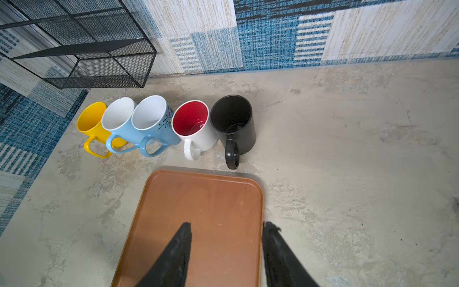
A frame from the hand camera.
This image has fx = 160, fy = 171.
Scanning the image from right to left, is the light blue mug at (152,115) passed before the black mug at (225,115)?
no
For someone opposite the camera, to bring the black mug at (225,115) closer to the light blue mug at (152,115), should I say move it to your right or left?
right
